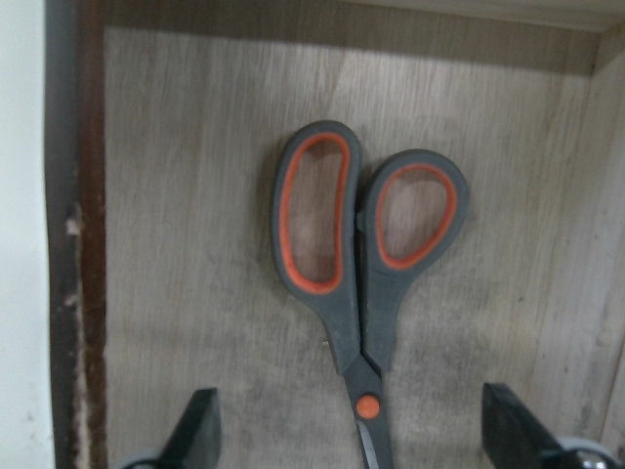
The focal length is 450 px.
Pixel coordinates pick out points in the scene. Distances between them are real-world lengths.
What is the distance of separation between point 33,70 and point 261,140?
3.65 inches

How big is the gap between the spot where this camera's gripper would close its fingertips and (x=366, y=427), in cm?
4.8

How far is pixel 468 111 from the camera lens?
0.180 meters

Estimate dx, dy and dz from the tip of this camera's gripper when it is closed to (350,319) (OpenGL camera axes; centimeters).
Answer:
(0.3, 2.3, -2.6)

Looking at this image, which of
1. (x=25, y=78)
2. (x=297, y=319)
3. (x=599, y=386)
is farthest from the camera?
(x=297, y=319)

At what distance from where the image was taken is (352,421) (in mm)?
204

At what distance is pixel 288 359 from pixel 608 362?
122 mm

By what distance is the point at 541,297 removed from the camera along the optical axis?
0.192 metres

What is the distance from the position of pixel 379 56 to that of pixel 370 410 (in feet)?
0.480

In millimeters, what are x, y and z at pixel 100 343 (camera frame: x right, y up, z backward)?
(-57, -29, -121)

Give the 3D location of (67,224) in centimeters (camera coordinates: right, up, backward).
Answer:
(-5.8, 0.3, -10.8)

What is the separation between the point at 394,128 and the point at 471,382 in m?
0.115

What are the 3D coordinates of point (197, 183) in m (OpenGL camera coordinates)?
(-0.048, 0.022, -0.189)

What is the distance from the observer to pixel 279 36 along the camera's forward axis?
6.95 inches

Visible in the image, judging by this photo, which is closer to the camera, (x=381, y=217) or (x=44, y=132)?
(x=44, y=132)

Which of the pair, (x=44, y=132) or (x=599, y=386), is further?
(x=599, y=386)

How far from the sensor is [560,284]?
185 millimetres

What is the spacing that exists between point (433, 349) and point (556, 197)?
0.081 meters

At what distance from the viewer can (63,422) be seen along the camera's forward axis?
115mm

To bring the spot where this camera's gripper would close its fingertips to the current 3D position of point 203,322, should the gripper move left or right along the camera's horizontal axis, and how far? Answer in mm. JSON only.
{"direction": "left", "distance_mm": 60}

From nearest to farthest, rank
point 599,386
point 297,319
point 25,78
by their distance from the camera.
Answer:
point 25,78 < point 599,386 < point 297,319

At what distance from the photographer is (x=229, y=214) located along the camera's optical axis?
19.0 centimetres

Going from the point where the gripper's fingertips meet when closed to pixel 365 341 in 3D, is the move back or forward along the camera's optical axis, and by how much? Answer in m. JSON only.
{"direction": "forward", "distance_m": 0.029}

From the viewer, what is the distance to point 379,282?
18.4 centimetres

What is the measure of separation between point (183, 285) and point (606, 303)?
0.164 meters

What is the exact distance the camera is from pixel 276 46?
178 mm

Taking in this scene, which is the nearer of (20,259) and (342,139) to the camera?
(20,259)
